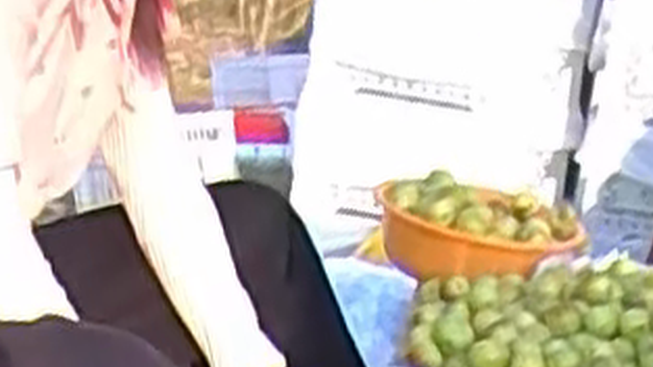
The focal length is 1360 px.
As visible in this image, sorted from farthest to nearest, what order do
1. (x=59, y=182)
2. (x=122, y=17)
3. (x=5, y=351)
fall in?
(x=59, y=182) → (x=122, y=17) → (x=5, y=351)

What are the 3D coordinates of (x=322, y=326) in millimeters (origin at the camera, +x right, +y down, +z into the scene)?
(-5, 178, 1685)

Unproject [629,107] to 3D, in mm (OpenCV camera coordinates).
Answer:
(566, -142, 2527)

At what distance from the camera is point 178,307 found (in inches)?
56.04

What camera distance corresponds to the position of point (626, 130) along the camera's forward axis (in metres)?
2.566

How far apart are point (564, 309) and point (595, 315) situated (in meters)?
0.032

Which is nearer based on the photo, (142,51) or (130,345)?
(130,345)

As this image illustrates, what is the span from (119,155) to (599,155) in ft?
4.954

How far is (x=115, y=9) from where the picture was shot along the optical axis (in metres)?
1.184

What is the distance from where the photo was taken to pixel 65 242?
147.0cm

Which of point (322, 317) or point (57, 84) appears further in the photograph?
point (322, 317)

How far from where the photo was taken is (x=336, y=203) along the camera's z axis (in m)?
2.445

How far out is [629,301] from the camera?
4.631 ft

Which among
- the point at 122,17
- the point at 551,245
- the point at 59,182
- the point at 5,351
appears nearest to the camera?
the point at 5,351

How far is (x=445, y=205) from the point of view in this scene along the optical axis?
1578 millimetres

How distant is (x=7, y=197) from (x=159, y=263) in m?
0.215

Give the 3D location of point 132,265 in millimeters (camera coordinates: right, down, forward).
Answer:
(-206, 88, 1447)

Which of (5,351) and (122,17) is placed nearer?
(5,351)

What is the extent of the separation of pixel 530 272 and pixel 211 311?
381 millimetres

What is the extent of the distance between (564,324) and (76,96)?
53.0cm

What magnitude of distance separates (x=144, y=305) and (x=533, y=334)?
16.33 inches

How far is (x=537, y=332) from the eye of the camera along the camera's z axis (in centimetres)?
136.3

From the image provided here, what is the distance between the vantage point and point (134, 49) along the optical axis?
1243 millimetres
